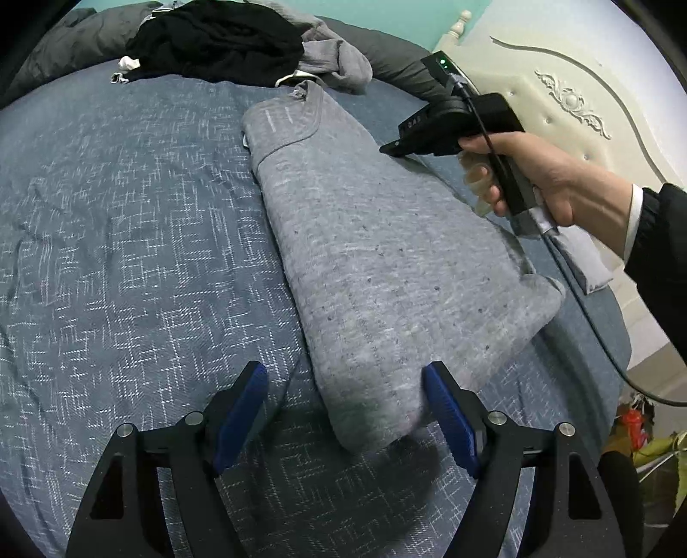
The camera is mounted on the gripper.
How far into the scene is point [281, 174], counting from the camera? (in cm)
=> 17.0
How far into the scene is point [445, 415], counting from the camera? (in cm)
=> 8.6
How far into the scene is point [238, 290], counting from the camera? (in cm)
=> 14.3
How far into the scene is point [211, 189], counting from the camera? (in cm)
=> 16.7
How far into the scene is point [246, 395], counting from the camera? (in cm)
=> 8.7
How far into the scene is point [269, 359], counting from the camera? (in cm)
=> 13.1
